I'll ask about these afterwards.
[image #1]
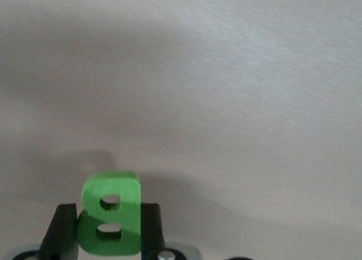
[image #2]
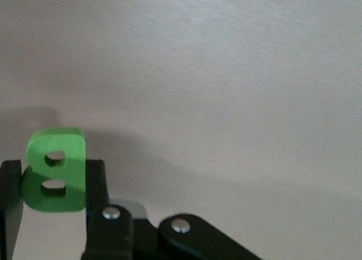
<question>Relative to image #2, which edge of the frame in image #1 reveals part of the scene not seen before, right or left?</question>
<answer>Left.</answer>
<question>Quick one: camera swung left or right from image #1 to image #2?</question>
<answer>Right.</answer>
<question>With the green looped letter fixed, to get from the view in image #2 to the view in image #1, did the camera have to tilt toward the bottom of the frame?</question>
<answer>No.</answer>
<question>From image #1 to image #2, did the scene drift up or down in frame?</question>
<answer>Up.</answer>
